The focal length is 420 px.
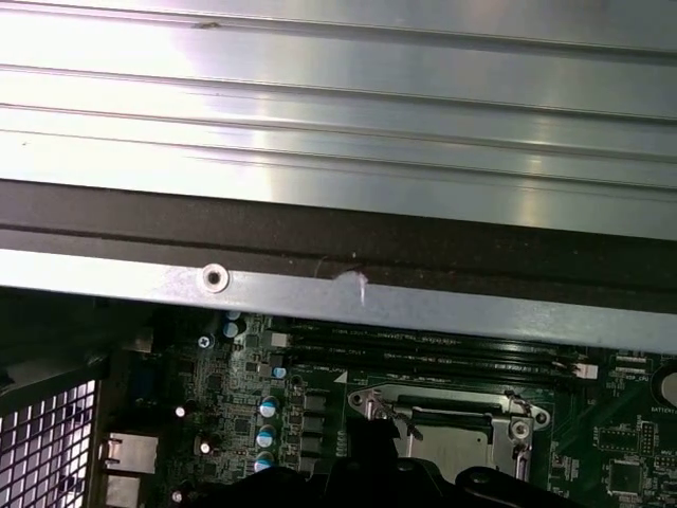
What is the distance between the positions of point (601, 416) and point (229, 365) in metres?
0.193

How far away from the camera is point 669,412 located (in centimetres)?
21.1

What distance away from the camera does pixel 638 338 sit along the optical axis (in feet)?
0.224

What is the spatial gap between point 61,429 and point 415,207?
7.57 inches

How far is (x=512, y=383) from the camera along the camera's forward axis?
0.212 m

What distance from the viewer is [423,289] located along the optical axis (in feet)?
0.227

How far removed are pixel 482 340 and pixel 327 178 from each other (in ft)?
0.392

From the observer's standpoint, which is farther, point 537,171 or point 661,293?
point 537,171

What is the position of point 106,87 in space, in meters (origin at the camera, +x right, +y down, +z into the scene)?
(-0.134, -0.100, 0.240)

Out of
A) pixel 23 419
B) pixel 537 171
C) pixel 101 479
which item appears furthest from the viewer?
pixel 537 171

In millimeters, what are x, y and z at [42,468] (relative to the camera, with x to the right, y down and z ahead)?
(-109, 77, 153)

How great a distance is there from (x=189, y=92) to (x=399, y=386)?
0.200 meters

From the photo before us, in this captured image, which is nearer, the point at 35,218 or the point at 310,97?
the point at 35,218

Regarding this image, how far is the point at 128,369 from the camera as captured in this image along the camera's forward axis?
205 mm

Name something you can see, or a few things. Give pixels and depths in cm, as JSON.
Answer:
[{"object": "case wall", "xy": [339, 137], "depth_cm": 23.4}, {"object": "cpu", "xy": [450, 429], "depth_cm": 20.6}]

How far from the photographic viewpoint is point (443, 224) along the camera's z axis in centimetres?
6.9

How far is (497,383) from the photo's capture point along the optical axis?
0.212 meters

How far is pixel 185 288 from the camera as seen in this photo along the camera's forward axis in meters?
0.071
